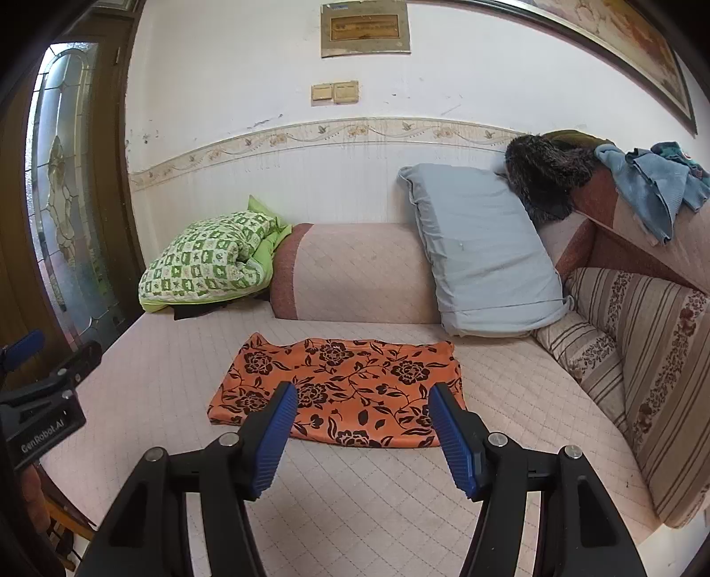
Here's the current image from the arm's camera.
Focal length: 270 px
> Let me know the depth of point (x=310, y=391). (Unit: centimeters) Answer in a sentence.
Point (x=310, y=391) sits about 50 cm away.
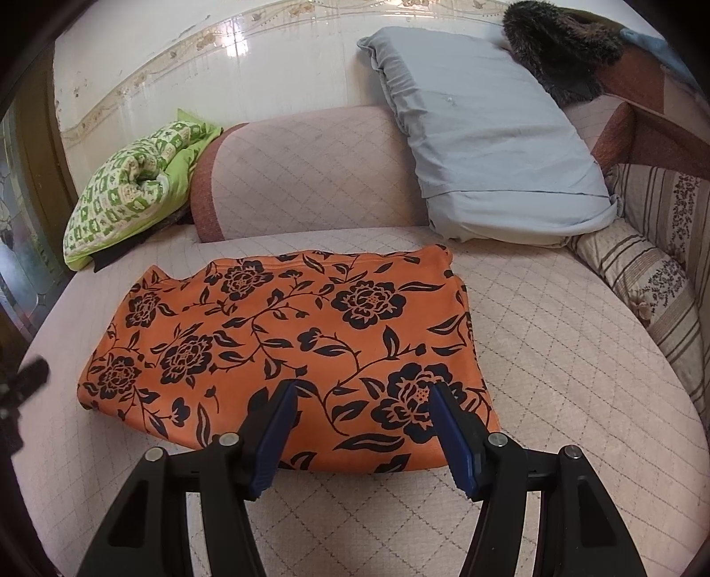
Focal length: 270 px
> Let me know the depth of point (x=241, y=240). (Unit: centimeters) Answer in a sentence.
Point (x=241, y=240) sits about 48 cm away.
